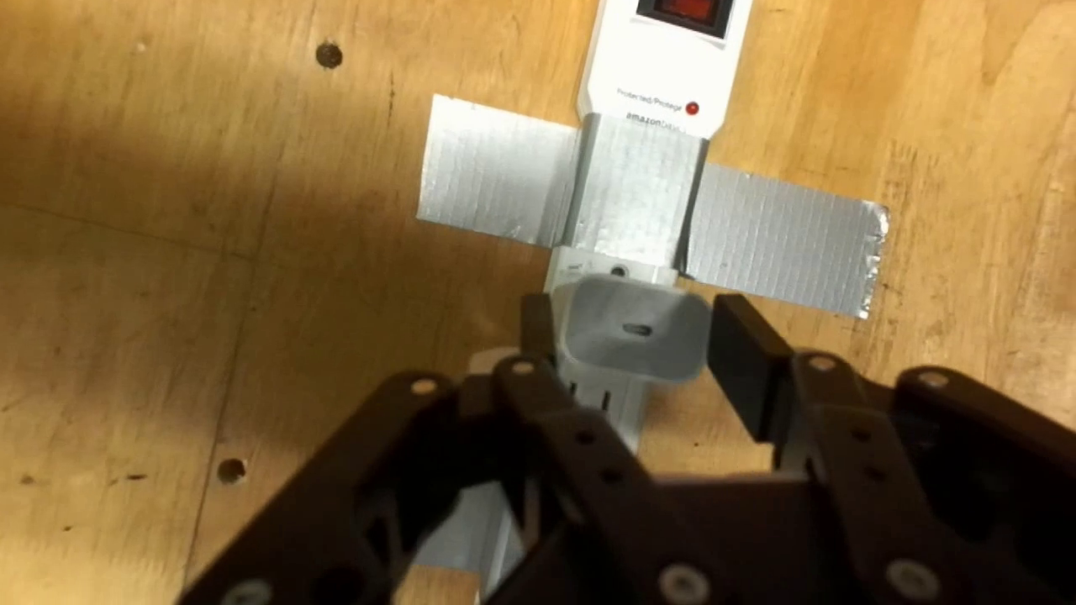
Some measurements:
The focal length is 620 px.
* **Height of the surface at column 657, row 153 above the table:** 0.029 m.
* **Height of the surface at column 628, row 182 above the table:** 0.030 m.
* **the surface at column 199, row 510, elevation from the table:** 0.000 m.
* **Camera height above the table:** 0.244 m.
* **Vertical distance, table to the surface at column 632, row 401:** 0.028 m.
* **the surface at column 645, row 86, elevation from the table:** 0.029 m.
